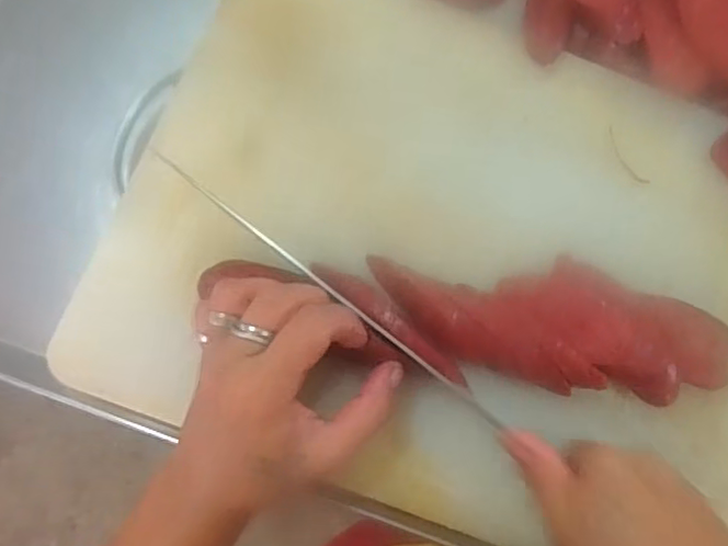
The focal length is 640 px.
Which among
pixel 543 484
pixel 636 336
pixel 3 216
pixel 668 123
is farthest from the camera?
pixel 3 216

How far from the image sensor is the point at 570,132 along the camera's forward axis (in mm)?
385

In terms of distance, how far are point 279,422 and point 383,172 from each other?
0.17 meters

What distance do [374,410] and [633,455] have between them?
0.424 ft

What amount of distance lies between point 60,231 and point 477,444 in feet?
0.93

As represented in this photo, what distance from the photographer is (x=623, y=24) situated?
0.38m

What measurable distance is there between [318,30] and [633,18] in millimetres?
191

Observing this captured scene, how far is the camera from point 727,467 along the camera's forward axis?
342mm

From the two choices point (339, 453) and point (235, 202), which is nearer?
point (339, 453)

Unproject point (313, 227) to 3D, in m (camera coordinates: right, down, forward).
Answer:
(-0.027, -0.026, 0.389)

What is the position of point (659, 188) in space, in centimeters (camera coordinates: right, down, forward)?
(18.4, -5.3, 37.6)

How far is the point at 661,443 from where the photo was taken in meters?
0.35

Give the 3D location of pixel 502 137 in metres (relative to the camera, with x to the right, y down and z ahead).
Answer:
(0.087, -0.083, 0.390)

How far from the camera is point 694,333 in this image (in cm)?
32.7

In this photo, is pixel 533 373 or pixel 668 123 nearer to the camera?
pixel 533 373

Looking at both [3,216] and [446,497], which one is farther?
[3,216]

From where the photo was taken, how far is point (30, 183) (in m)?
0.43

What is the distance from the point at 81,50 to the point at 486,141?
0.863 ft

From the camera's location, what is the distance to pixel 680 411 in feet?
1.14

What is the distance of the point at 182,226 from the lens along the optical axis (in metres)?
0.39

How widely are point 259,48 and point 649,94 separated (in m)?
0.24

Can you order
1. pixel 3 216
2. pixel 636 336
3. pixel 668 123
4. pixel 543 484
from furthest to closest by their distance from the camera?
pixel 3 216, pixel 668 123, pixel 636 336, pixel 543 484

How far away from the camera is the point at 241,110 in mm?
400
